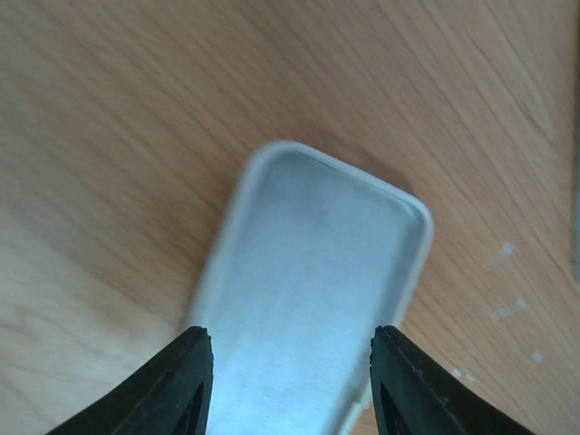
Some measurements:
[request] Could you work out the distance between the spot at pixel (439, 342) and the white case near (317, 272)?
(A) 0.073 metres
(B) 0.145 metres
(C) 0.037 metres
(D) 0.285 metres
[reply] A
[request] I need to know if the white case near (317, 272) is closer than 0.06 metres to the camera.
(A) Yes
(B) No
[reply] B
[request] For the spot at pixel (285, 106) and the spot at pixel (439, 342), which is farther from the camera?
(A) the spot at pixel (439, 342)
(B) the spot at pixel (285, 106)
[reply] A
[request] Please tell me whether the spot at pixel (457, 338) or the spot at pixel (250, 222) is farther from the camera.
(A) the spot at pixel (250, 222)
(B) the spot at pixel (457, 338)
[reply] B
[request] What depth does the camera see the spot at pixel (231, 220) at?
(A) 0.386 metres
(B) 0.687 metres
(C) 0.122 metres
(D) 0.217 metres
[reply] C
